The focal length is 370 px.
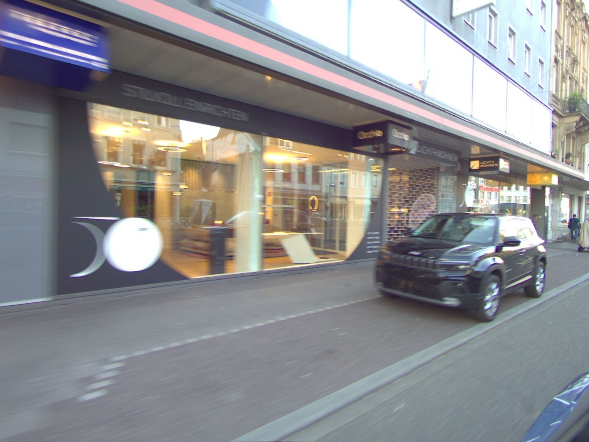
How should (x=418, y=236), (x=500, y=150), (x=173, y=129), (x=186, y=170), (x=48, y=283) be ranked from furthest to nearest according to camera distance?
(x=500, y=150)
(x=186, y=170)
(x=173, y=129)
(x=418, y=236)
(x=48, y=283)

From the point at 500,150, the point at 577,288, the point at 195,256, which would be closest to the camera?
the point at 577,288

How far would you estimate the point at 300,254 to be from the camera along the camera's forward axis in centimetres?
968

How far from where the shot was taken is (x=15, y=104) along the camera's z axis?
4611mm

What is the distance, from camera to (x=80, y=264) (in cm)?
521

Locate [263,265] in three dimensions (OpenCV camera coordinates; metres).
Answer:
(-0.81, 1.07, 9.25)

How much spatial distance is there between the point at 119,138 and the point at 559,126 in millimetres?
26797

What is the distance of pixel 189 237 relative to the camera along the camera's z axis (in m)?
11.3

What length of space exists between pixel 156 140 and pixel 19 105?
4272 mm

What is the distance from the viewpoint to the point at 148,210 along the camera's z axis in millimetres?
15619

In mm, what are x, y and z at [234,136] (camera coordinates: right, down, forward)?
(-1400, -1864, 8331)

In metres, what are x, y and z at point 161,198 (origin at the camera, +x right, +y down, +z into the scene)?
(-4.54, -0.74, 12.17)

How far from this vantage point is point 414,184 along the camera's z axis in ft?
44.8

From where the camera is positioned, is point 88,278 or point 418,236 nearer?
point 88,278

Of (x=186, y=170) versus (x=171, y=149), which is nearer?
(x=171, y=149)

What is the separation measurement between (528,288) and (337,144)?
4940 millimetres

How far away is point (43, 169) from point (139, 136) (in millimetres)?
3578

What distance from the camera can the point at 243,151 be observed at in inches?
309

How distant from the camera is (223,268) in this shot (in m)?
7.63

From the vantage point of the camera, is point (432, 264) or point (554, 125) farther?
point (554, 125)

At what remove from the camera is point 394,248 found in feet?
19.1

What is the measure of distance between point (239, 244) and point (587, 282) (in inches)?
327

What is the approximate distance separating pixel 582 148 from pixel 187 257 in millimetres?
30634
